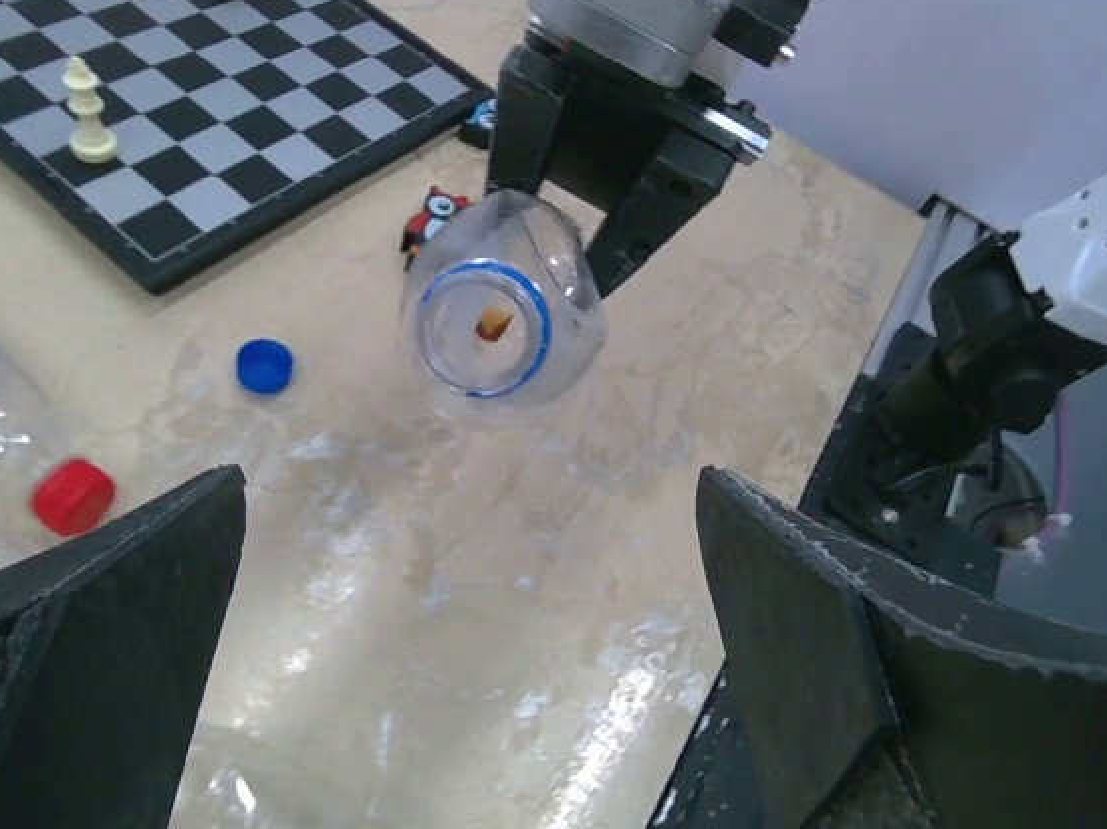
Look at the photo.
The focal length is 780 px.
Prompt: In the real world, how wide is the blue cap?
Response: 0.030 meters

